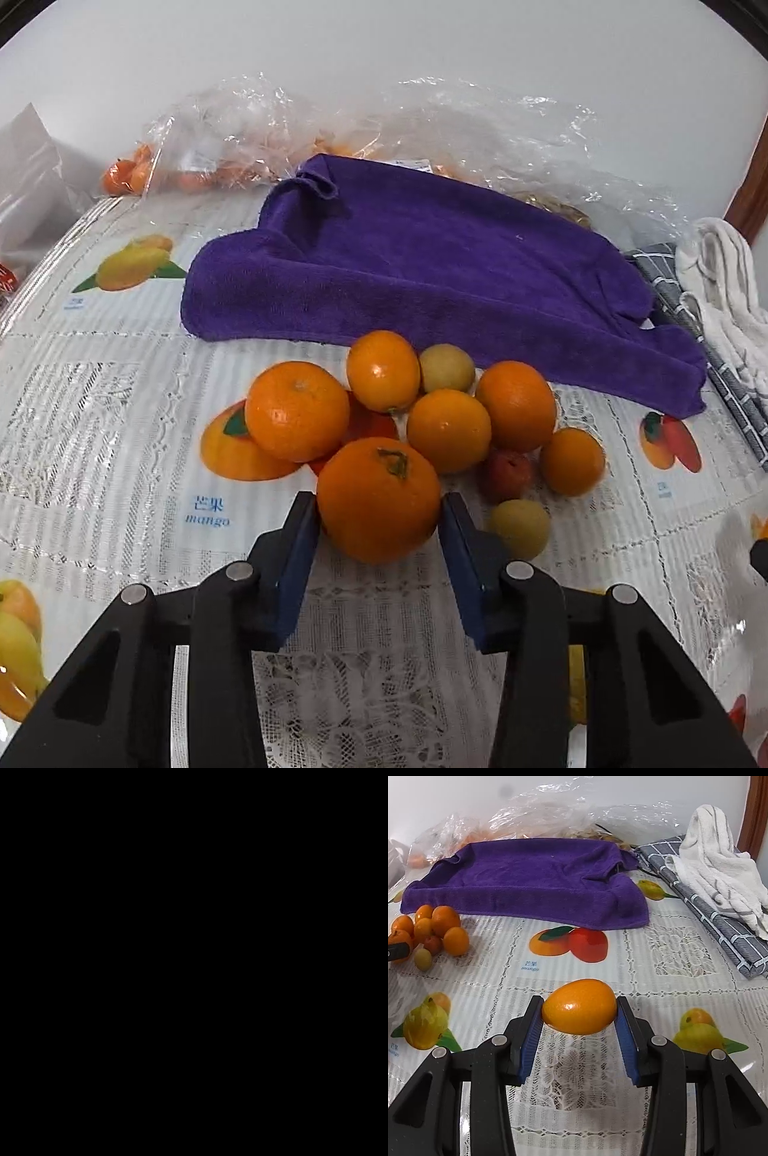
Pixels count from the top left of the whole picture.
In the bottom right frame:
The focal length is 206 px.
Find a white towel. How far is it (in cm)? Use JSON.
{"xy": [725, 873], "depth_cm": 22.9}
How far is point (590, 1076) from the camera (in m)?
0.125
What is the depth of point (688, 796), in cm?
36.0
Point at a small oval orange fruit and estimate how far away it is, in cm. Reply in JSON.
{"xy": [580, 1004], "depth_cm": 9.9}
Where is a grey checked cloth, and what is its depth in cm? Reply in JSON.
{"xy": [731, 922], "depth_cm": 21.9}
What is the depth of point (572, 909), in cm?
23.1
